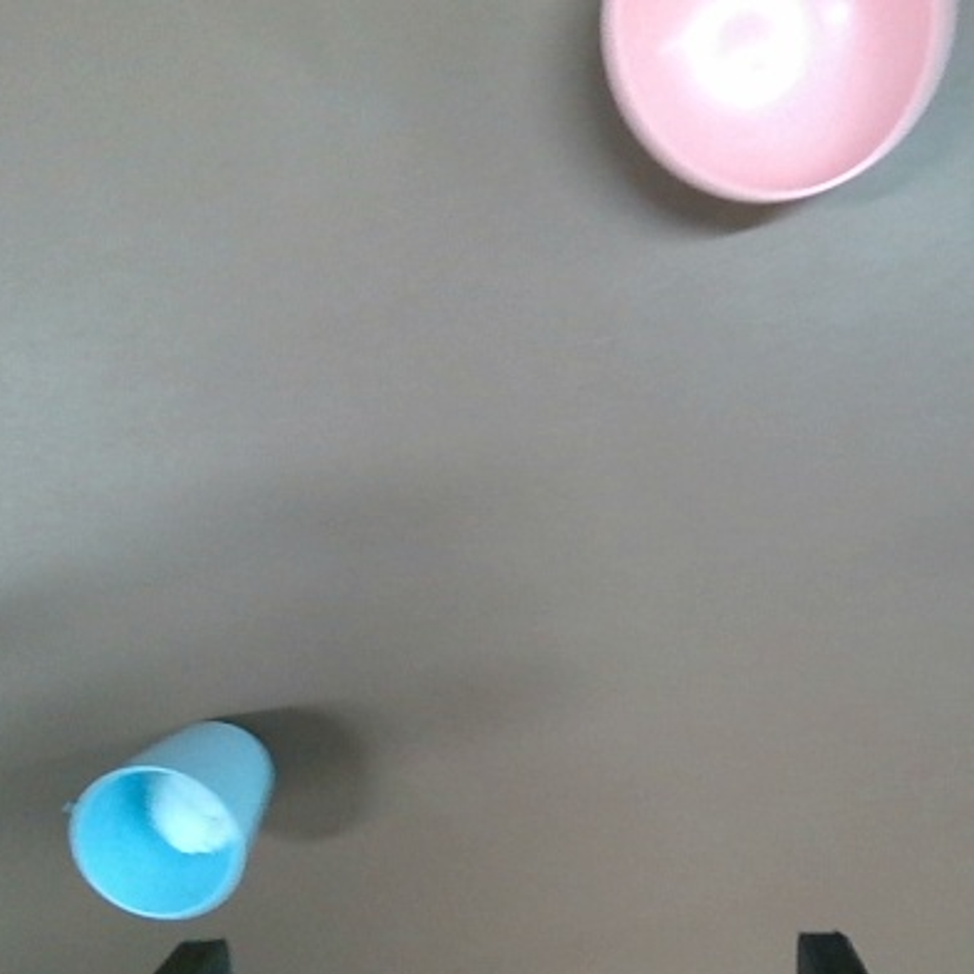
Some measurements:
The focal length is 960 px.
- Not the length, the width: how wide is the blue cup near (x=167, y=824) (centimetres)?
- Around 9.6 cm across.
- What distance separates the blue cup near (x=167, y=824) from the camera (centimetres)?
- Depth: 47.4 cm.
